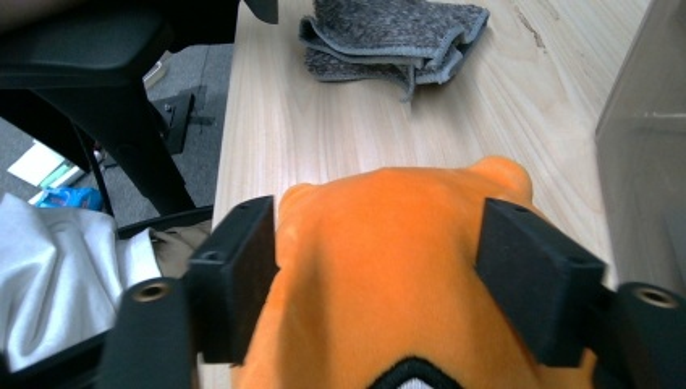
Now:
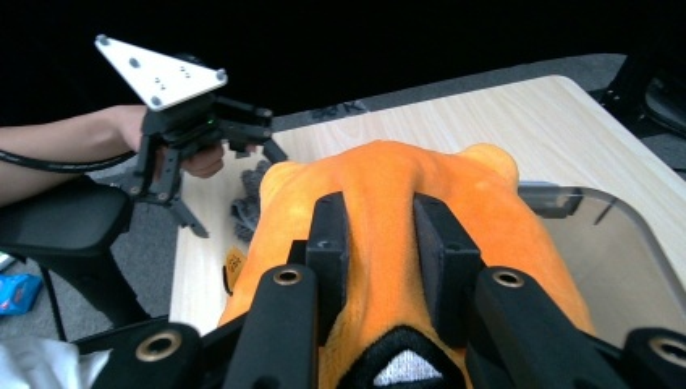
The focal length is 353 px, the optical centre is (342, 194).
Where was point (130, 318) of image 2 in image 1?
[176, 207]
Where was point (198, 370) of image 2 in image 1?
on the gripper
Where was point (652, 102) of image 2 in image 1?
out of view
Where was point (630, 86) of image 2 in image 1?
out of view
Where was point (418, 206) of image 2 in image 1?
moved
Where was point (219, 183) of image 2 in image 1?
[283, 22]
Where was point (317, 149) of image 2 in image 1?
out of view
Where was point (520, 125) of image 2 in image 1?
out of view
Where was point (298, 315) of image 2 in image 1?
on the gripper
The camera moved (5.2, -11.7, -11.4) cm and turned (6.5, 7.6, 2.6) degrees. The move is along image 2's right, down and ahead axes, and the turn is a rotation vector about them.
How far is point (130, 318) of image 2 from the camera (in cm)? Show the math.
Same point in image 1: (176, 207)
Lens distortion: small
With the camera's turn undone = (176, 207) rotated by (-6.5, -7.6, -2.6) degrees = (114, 259)
Parallax in y = 259 - 318 = -59 px
Pixels from centre = 259 - 194 = 65 px
Depth = (focal length · move down - pixels from centre · move ahead) / parallax = (353 · (-11.7) - 65 · (-11.4)) / (-59) = (-4130.1 - (-741)) / (-59) = -3389.1 / (-59) = 57.4 cm
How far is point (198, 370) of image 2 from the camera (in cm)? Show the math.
Same point in image 1: it moves with the camera, so can't triangulate
Depth ≈ 5.9 cm
